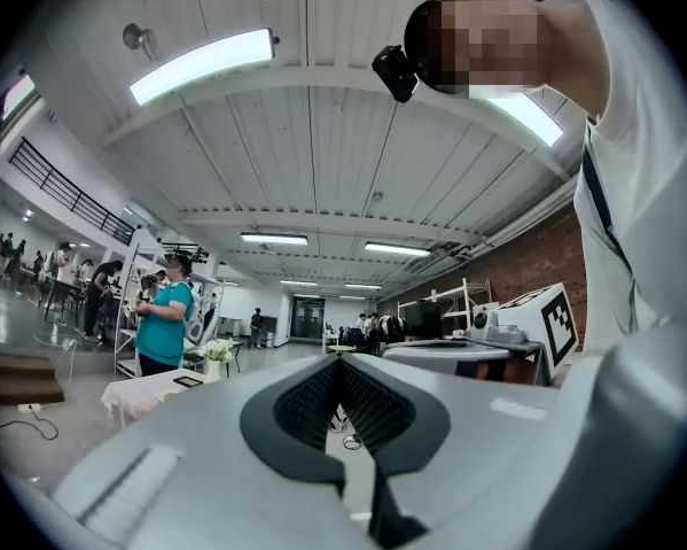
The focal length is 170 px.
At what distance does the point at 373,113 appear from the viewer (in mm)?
1189

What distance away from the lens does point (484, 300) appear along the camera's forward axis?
9.453ft

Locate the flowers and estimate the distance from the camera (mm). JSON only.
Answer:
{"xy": [217, 350], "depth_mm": 729}

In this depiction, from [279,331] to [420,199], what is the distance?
210.58 inches

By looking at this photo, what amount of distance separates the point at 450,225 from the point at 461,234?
0.370 metres

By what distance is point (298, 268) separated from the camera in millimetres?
5362

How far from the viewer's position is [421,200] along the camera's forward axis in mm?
2301

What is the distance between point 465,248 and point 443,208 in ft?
3.893

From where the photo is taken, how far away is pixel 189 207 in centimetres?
240.3

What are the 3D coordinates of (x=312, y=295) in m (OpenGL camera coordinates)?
(-1.047, -0.702, -5.782)

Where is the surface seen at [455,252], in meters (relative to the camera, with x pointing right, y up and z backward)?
(2.376, 0.477, -3.288)

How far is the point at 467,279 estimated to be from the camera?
3438mm

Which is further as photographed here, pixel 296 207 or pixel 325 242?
pixel 325 242

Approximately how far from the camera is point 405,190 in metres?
2.131

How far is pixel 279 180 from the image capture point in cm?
202.7

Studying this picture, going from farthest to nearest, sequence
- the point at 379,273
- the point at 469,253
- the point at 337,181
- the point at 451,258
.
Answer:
the point at 379,273 > the point at 451,258 > the point at 469,253 > the point at 337,181

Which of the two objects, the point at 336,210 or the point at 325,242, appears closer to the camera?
the point at 336,210

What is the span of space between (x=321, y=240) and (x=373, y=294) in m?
2.949
